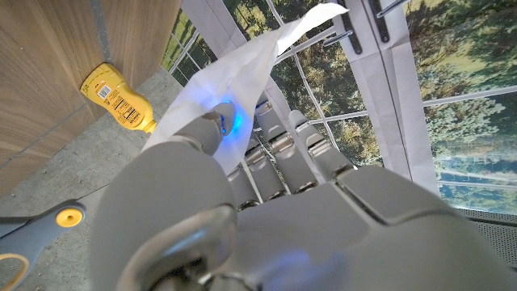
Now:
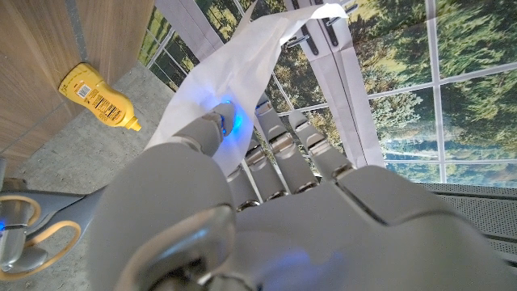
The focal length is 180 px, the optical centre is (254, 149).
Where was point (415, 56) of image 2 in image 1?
[502, 50]
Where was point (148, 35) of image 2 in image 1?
[172, 40]
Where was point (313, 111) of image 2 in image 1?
[347, 120]
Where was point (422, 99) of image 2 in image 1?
[503, 107]
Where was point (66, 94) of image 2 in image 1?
[87, 94]
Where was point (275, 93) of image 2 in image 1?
[303, 99]
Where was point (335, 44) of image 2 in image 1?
[385, 40]
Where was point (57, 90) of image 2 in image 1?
[79, 90]
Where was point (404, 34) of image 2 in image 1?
[488, 22]
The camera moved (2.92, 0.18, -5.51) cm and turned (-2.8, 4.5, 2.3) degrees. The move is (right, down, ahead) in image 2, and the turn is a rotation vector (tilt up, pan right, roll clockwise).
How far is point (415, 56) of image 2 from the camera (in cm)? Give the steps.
Same point in image 1: (502, 50)
Lens distortion: small, but non-square pixels can throw off triangulation
Estimated depth ≈ 33.2 cm
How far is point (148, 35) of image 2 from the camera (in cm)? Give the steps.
Same point in image 1: (172, 40)
Lens distortion: small, but non-square pixels can throw off triangulation
Estimated depth ≈ 68.9 cm
